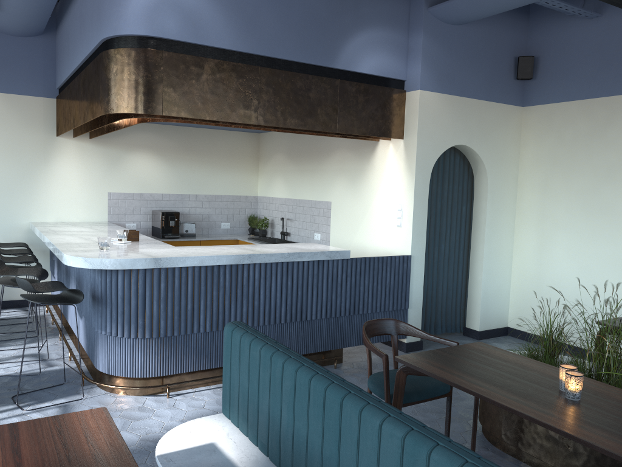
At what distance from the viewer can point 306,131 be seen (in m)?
5.20

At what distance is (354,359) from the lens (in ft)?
17.5

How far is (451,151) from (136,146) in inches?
167

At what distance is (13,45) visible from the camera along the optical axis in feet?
21.7

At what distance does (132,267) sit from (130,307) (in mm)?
354

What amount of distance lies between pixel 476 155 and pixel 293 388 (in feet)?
14.5

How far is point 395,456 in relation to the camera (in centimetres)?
168

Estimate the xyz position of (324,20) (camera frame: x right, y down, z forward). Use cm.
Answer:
(12, -195, 496)

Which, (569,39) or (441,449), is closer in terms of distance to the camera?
(441,449)

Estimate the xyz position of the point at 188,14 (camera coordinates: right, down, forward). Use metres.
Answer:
(-0.98, -1.75, 4.31)

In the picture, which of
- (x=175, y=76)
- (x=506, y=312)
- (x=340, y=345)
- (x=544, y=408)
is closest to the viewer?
(x=544, y=408)

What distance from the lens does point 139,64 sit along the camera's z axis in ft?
13.7

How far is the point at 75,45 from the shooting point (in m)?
5.51

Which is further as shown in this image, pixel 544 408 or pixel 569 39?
pixel 569 39

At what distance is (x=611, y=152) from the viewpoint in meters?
5.35

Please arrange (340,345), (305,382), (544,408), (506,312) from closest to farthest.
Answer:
(305,382) → (544,408) → (340,345) → (506,312)

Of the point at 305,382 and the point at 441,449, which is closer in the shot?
the point at 441,449

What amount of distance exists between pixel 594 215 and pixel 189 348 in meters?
4.20

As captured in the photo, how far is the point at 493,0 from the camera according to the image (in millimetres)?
4824

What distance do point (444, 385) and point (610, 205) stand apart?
315cm

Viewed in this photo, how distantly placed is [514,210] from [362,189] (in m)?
1.81

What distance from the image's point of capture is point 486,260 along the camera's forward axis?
6.13m

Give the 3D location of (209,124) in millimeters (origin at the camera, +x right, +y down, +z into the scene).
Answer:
(-919, -991, 4895)
